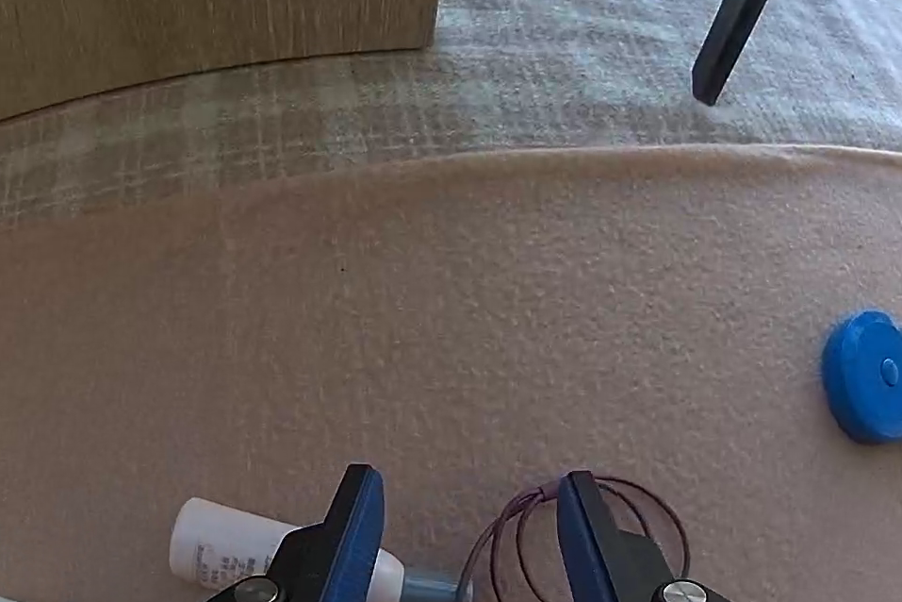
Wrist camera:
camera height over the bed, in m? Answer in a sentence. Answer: The camera is at 0.153 m.
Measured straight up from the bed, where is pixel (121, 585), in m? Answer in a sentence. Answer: It's 0.000 m up.
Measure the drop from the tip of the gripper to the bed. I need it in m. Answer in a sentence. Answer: The tips are 0.020 m up.
